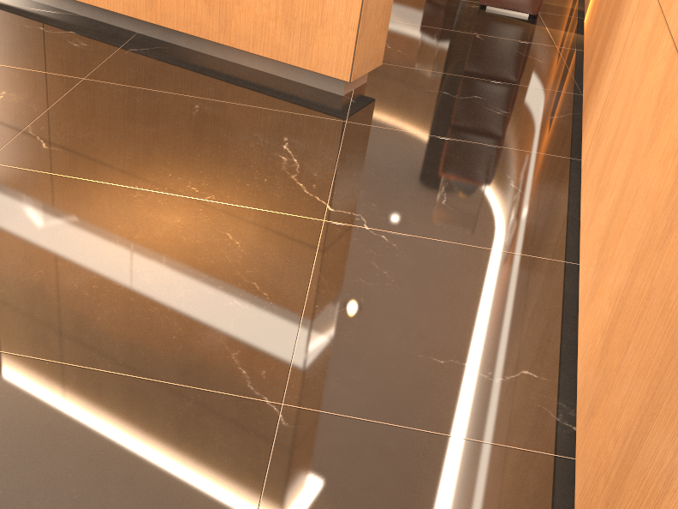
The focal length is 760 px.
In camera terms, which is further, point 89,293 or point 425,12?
point 425,12

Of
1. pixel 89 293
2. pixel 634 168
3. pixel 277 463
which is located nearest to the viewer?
pixel 277 463

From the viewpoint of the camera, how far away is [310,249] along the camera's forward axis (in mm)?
2676

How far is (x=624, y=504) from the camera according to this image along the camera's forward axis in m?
1.36

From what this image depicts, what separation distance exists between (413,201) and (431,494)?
4.85ft

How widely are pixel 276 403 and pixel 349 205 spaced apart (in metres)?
1.16

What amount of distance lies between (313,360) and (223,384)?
0.91 ft

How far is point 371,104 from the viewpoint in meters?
3.96

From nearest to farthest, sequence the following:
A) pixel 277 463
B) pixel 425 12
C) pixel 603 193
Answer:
1. pixel 277 463
2. pixel 603 193
3. pixel 425 12

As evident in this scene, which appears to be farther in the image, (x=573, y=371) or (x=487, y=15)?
(x=487, y=15)

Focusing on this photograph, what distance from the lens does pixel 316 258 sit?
263 cm

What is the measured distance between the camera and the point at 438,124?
384cm

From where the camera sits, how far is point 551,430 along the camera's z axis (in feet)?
6.86

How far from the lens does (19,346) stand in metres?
2.04

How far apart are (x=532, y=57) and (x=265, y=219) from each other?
300 centimetres

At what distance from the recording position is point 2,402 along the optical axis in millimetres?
1869

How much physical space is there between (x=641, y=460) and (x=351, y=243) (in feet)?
5.06

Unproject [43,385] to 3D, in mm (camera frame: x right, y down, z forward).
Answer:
(-764, 338, 1939)

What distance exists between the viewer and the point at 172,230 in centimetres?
265

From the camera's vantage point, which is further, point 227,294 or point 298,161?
point 298,161

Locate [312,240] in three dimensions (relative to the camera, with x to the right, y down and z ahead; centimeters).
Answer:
(-10, -5, 273)

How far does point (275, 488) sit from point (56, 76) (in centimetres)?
270

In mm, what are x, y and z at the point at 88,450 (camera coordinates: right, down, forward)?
(-593, 463, 1787)
